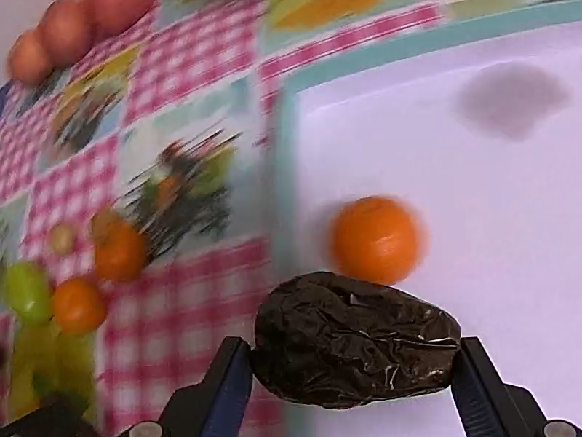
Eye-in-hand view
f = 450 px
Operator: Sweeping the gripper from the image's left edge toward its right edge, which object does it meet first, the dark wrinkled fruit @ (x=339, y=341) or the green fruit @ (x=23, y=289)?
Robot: The green fruit
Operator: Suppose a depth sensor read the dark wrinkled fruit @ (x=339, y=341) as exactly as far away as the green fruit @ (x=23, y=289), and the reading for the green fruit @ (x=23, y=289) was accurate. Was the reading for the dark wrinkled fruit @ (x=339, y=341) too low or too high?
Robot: Too high
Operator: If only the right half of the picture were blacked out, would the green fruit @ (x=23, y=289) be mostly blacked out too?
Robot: No
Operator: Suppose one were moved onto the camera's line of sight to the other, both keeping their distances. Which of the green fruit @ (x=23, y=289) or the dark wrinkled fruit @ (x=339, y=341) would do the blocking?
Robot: The dark wrinkled fruit
